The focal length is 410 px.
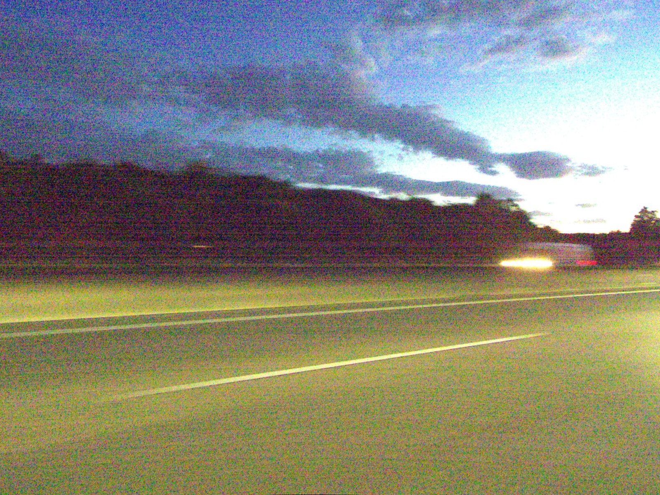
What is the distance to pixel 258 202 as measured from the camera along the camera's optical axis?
120 ft

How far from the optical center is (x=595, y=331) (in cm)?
792

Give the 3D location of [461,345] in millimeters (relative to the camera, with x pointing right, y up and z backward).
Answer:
(2039, -1468, -6379)

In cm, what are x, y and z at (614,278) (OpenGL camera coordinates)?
(1328, -140, -1942)

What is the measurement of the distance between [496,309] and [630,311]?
11.6 ft

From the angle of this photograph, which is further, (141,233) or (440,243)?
(440,243)

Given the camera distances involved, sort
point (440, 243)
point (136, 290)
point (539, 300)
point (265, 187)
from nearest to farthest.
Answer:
point (136, 290)
point (539, 300)
point (265, 187)
point (440, 243)

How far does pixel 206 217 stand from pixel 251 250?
4645 millimetres

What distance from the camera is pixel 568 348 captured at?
6442 mm

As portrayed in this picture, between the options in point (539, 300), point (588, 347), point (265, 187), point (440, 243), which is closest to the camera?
point (588, 347)

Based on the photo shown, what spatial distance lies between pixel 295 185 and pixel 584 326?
43257 millimetres

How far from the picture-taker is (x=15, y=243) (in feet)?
85.7

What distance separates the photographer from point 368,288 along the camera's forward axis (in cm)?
1167

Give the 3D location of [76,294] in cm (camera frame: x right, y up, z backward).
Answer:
(-497, -88, -780)

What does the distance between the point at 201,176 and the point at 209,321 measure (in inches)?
1260

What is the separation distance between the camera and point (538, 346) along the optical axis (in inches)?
257

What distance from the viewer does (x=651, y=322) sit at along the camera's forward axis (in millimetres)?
9109

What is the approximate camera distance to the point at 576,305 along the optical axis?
469 inches

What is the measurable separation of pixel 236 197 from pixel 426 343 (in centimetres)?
3447

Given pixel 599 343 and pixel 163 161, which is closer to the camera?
pixel 599 343

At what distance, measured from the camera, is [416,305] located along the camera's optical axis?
10.9 m

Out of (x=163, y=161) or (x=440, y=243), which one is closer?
(x=163, y=161)

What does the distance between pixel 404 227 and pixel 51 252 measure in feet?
112
